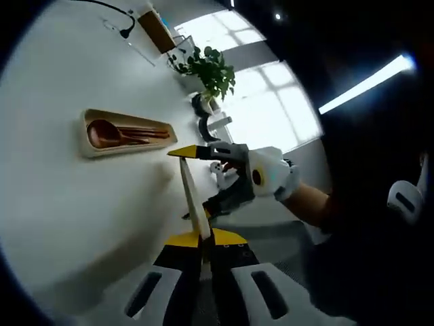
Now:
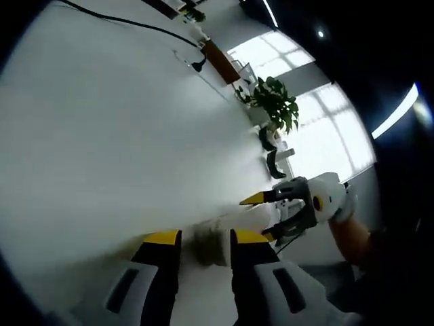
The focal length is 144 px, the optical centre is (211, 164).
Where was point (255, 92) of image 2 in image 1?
[190, 60]
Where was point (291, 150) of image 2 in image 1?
[229, 118]
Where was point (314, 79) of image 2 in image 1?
[261, 56]
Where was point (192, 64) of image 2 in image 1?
[121, 32]
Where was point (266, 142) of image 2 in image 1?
[199, 109]
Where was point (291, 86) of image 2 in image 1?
[236, 61]
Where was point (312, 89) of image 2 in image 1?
[257, 65]
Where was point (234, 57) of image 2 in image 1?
[181, 32]
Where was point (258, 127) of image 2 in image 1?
[192, 95]
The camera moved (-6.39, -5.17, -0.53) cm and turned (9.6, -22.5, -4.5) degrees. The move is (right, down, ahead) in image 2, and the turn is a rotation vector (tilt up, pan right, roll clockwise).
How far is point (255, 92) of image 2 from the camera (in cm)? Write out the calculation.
Match in image 1: (190, 60)
Lens distortion: too large to triangulate
Estimated depth ≈ 74.9 cm
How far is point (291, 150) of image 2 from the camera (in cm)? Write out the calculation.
Match in image 1: (229, 118)
Lens distortion: too large to triangulate
Estimated depth ≈ 111.9 cm
